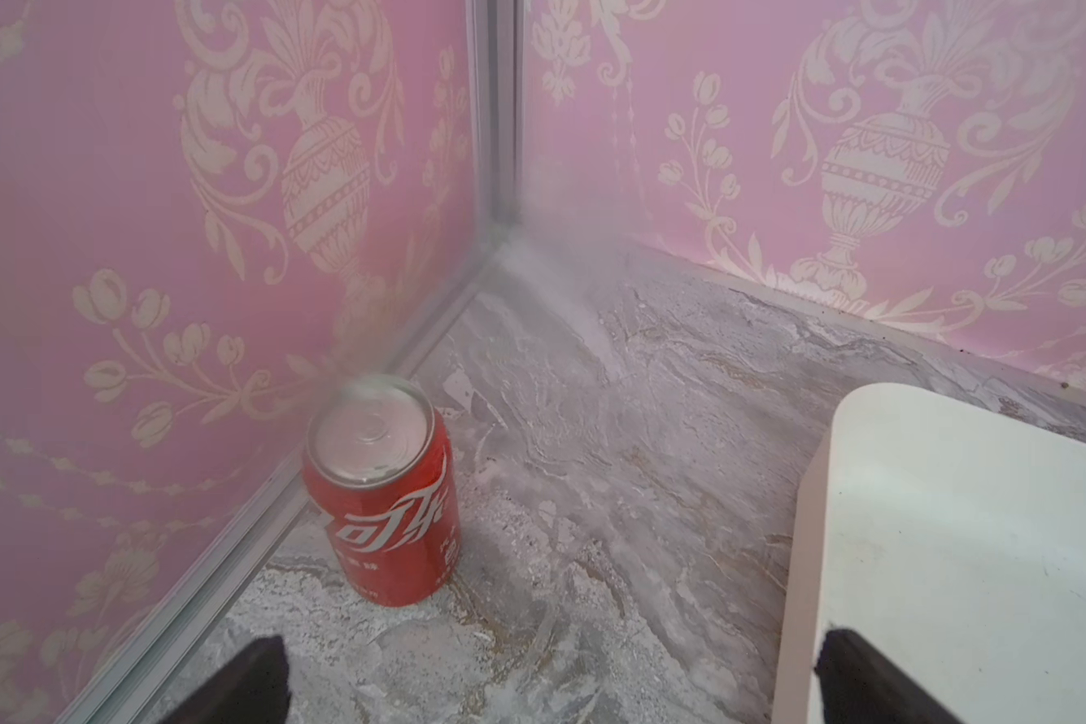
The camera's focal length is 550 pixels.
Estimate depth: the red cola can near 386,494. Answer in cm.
22.1
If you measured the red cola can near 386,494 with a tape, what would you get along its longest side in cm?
11.4
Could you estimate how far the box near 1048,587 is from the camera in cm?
32.5
